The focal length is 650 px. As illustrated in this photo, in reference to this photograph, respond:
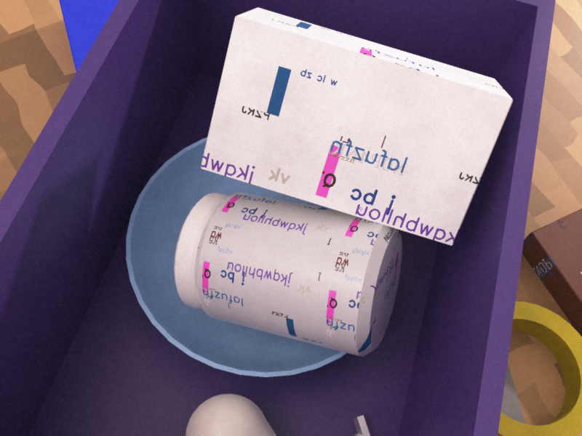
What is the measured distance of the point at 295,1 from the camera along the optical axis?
0.480m

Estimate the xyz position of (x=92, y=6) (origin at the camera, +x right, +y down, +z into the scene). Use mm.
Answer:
(-169, -180, 557)

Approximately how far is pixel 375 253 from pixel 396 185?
0.041 metres

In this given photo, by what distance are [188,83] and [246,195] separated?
0.594ft

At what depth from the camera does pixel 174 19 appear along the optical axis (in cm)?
47.3

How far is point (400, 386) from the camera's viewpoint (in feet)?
1.542

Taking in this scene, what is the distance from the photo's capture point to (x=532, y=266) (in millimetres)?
527

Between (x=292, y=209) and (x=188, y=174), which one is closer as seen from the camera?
(x=292, y=209)

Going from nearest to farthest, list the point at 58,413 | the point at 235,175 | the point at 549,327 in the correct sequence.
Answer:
1. the point at 235,175
2. the point at 58,413
3. the point at 549,327

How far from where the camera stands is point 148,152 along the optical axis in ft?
1.665

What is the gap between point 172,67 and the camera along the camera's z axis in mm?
501

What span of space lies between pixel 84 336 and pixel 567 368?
353mm

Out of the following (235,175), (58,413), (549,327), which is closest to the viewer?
(235,175)

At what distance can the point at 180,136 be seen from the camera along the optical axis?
0.552 m

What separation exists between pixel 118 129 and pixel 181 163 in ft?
0.228

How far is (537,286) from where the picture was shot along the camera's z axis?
1.711 ft

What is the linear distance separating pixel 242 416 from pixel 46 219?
164mm

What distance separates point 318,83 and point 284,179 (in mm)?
60

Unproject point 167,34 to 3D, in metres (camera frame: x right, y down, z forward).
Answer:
(-0.088, -0.132, 0.468)

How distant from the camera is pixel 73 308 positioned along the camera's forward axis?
44.6 centimetres

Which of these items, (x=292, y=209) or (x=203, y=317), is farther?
(x=203, y=317)

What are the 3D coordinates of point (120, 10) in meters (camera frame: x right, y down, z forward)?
(-0.102, -0.124, 0.391)

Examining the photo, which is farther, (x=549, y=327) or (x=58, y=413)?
(x=549, y=327)
